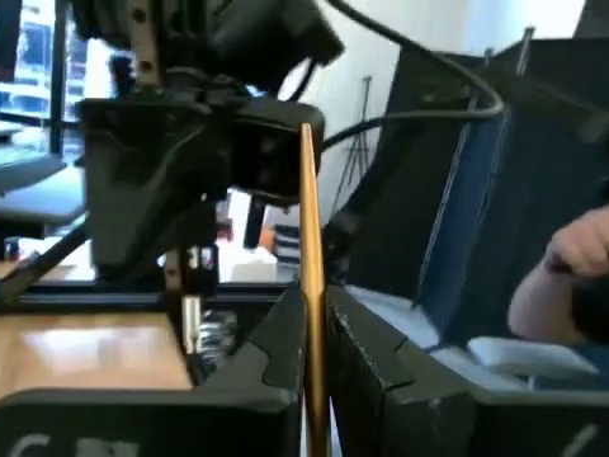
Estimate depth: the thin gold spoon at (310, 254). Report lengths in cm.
11.5 centimetres, roughly.
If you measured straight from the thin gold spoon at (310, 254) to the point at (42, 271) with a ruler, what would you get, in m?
0.511 metres
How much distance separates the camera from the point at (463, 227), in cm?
Around 220.4 centimetres.
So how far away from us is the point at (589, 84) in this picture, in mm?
I'd estimate 1744 millimetres.
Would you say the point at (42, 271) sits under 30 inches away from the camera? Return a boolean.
True
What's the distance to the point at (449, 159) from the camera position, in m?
2.433 metres from the camera.
